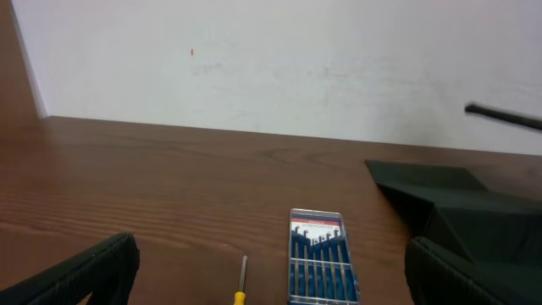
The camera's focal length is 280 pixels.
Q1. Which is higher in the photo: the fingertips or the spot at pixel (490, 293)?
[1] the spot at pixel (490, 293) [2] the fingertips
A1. 2

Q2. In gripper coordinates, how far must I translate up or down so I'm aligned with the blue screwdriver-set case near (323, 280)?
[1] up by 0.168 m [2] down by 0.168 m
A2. 2

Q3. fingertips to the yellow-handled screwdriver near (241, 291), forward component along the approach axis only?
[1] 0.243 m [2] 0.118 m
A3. 2

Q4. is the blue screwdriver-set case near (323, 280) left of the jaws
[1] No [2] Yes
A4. 1

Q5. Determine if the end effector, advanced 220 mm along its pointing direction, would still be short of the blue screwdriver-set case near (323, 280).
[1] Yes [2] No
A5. 2

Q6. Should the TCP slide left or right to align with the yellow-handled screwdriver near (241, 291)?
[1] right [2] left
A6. 2

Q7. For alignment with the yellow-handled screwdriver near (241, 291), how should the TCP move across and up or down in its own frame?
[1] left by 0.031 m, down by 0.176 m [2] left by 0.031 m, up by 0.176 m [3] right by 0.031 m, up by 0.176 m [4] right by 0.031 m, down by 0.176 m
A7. 1

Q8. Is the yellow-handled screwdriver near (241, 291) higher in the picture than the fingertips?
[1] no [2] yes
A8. 1

